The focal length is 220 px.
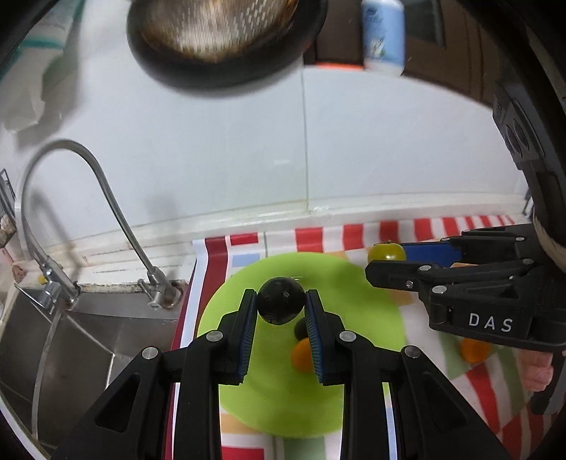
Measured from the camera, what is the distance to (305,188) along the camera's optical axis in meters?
0.298

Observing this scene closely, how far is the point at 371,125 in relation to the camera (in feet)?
0.787

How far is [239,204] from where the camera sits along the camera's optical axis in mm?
306

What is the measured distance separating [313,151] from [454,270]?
8.89 inches

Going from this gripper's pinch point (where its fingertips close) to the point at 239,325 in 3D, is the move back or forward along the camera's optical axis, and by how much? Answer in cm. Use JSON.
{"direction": "back", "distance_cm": 4.7}

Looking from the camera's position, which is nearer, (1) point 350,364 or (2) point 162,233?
(1) point 350,364

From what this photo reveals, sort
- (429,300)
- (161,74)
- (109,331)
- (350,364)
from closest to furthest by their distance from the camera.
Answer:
(350,364)
(429,300)
(161,74)
(109,331)

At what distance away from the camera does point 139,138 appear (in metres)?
0.220

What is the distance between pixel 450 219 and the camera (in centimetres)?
32.6

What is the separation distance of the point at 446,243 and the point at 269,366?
0.628ft

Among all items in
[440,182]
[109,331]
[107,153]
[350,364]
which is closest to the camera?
[350,364]

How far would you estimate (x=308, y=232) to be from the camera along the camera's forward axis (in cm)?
31.9

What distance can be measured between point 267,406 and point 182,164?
0.295m

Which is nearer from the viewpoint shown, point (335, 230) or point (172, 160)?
point (172, 160)

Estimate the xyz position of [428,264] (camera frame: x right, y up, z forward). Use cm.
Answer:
(8.2, -1.3, 10.0)

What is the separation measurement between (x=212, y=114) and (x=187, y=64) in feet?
0.244

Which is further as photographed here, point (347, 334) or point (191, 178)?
point (191, 178)

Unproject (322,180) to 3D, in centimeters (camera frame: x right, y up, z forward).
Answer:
(5.8, 8.3, 29.2)

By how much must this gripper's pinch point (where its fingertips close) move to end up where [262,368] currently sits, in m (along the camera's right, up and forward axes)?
(-0.018, -0.093, 0.060)

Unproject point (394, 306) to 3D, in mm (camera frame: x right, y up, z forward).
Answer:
(128, -74, 212)

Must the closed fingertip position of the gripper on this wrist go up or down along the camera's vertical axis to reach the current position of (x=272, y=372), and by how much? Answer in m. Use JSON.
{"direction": "down", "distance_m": 0.096}

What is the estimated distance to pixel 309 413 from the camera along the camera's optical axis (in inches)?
5.75

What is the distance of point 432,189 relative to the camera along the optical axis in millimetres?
309

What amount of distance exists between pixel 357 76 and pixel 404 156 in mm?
140

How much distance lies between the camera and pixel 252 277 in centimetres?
26.8

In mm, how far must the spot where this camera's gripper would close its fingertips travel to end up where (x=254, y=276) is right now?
142

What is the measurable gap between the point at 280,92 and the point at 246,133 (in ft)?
0.216
